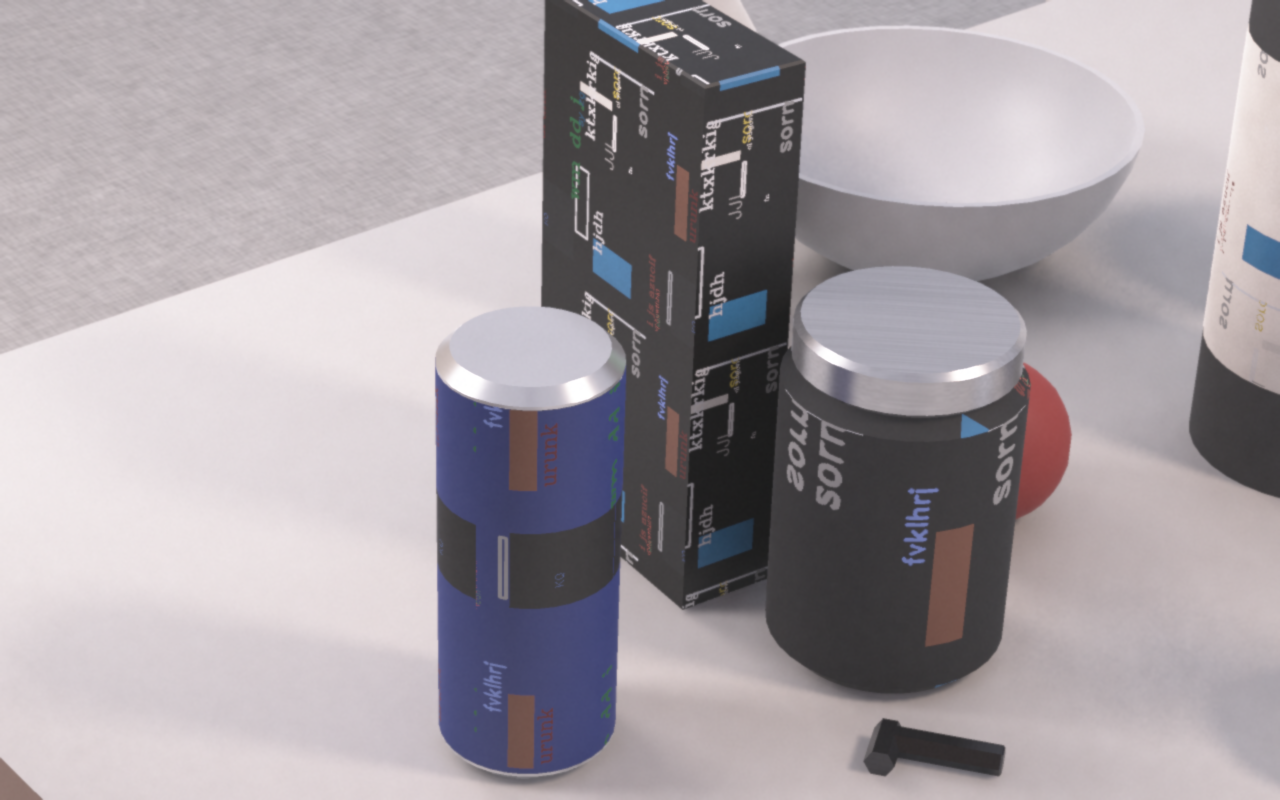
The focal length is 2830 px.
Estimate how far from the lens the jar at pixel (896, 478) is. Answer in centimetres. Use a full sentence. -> The z-distance from the camera to the jar at pixel (896, 478) is 82.8 cm.
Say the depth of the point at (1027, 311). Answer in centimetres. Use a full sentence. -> The point at (1027, 311) lies at roughly 108.8 cm from the camera.
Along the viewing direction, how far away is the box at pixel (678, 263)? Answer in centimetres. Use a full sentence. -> The z-distance from the camera to the box at pixel (678, 263) is 85.4 cm.
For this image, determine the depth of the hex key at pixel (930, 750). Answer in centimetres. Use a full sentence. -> The distance from the camera to the hex key at pixel (930, 750) comes out to 84.1 cm.
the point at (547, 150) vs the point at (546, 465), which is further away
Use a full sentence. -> For the point at (547, 150) versus the point at (546, 465), the deeper object is the point at (547, 150).
